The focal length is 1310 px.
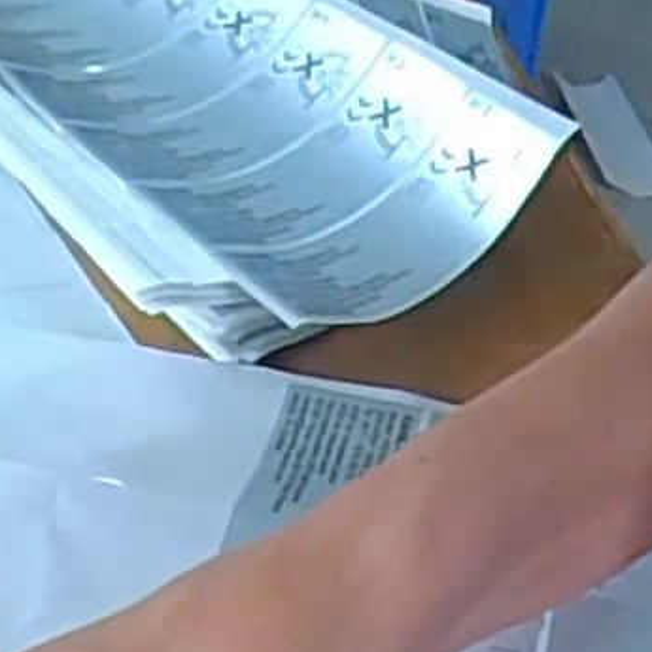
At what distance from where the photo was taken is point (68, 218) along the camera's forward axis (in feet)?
1.341

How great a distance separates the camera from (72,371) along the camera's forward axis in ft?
1.268

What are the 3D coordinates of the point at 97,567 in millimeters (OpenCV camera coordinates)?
(-58, 61, 331)

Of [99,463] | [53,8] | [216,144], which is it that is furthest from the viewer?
[53,8]

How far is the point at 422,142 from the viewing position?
1.406ft

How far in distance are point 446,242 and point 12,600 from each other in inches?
6.66

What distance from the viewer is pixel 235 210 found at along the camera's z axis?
1.377 feet

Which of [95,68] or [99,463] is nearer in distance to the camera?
[99,463]

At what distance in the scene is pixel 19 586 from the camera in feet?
1.080

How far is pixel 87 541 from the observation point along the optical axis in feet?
1.099

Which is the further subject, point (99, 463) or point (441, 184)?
point (441, 184)

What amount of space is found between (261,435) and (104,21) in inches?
8.63

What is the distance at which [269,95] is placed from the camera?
0.468 metres

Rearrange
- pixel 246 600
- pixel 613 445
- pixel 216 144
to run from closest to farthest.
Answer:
pixel 246 600 < pixel 613 445 < pixel 216 144

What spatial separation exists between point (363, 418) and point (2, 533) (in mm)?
105

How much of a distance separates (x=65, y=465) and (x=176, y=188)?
0.364 feet

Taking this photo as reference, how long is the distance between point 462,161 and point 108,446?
0.148m

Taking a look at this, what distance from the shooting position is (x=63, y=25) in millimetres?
511

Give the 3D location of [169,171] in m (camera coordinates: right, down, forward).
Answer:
(-0.052, -0.051, 0.431)

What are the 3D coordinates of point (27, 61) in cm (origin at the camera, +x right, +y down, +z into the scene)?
(-10.8, -9.6, 47.4)

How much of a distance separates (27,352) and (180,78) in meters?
0.138

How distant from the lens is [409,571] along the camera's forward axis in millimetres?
214

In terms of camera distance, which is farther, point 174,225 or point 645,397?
point 174,225
